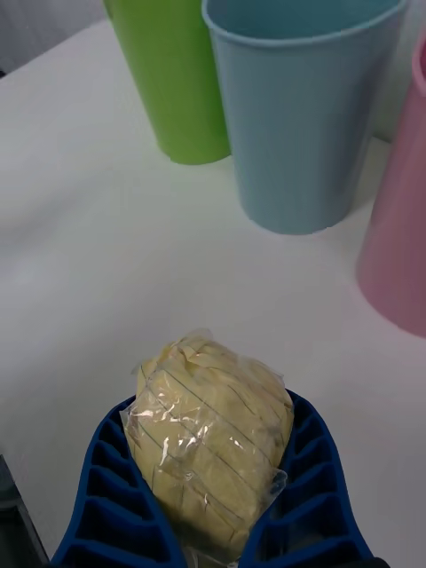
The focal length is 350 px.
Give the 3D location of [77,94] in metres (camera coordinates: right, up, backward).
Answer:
(-0.254, 0.371, -0.665)

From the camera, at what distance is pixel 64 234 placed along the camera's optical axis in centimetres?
48.9

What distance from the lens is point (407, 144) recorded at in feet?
0.73

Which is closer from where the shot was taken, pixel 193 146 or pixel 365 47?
pixel 365 47

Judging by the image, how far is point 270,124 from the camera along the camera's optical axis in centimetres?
30.0

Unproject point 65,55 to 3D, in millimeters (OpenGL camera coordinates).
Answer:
(-316, 507, -754)

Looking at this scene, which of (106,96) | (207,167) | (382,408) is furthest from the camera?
(106,96)

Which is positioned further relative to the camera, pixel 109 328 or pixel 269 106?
pixel 109 328

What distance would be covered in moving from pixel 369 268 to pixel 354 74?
166mm

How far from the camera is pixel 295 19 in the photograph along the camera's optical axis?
1.151 feet

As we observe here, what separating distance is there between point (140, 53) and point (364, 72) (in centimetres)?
25.3

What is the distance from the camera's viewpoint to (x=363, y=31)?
23.1 centimetres

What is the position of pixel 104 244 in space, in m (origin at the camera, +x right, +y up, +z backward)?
(-0.140, 0.057, -0.467)

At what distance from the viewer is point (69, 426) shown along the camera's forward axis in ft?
1.17

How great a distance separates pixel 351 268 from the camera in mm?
385

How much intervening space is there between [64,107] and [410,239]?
25.69 inches

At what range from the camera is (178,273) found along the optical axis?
423 mm

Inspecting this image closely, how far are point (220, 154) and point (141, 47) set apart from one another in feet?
0.56

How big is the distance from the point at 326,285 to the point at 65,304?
1.019 ft

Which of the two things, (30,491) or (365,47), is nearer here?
(365,47)

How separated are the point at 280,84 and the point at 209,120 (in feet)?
0.68

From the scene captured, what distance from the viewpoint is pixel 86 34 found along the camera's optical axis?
2.591 feet

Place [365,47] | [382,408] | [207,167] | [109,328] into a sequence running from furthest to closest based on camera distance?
[207,167]
[109,328]
[382,408]
[365,47]
